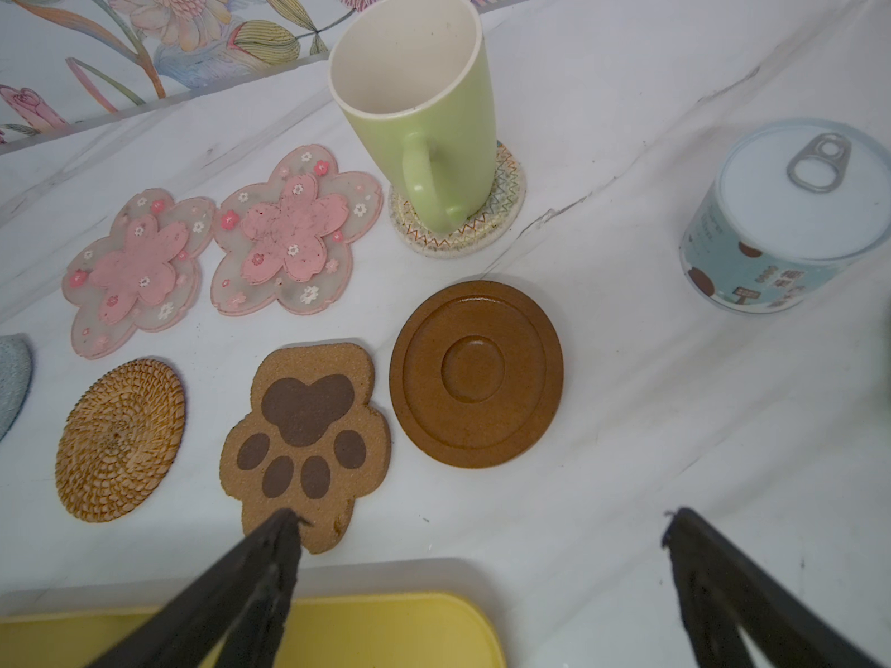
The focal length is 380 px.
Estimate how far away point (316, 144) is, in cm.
33.2
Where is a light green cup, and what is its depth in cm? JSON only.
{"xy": [421, 110], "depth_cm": 17.2}
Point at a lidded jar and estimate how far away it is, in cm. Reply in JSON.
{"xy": [793, 214], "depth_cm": 17.1}
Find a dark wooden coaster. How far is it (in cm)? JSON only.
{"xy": [477, 374], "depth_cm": 23.3}
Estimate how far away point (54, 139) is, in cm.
42.9
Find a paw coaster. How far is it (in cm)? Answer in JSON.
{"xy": [305, 441], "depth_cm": 24.1}
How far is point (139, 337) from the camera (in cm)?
30.7
